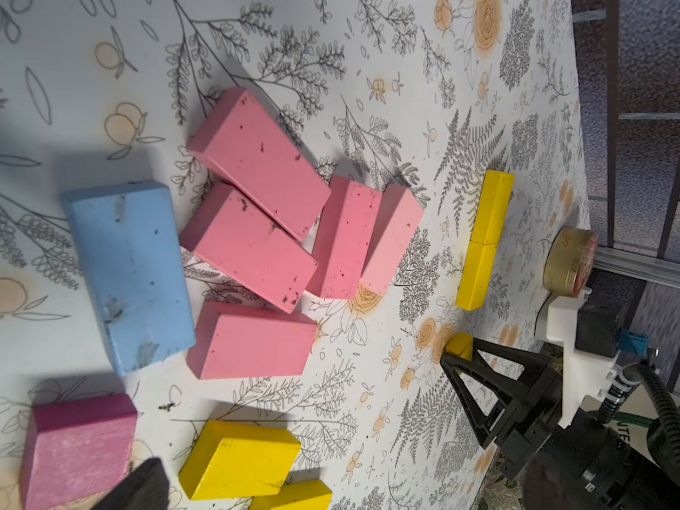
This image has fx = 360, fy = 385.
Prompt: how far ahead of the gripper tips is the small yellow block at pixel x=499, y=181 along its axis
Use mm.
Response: approximately 246mm

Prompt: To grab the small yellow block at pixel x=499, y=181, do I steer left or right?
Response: right

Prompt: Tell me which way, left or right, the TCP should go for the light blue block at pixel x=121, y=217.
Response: left

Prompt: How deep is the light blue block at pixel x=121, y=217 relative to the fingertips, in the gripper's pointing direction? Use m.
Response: approximately 0.047m

